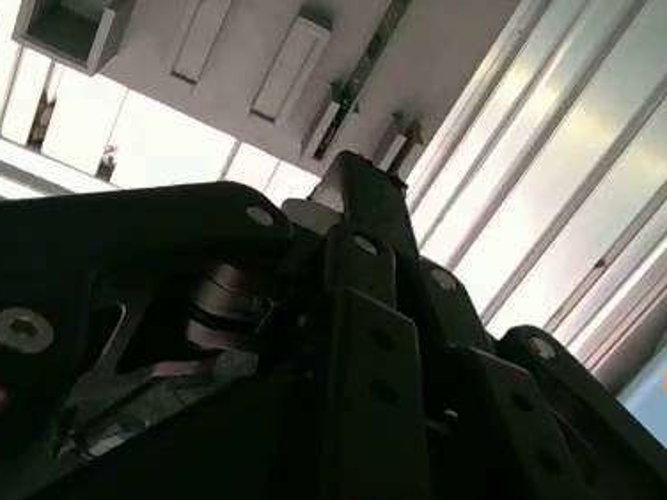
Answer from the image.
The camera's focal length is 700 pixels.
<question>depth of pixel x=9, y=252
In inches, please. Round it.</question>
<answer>3 inches</answer>
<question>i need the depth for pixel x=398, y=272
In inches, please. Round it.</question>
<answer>5 inches</answer>
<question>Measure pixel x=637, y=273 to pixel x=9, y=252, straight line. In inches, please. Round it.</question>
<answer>16 inches</answer>
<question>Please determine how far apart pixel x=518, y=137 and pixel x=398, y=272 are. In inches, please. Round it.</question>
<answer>10 inches</answer>
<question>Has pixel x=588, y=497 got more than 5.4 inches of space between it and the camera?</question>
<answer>no</answer>
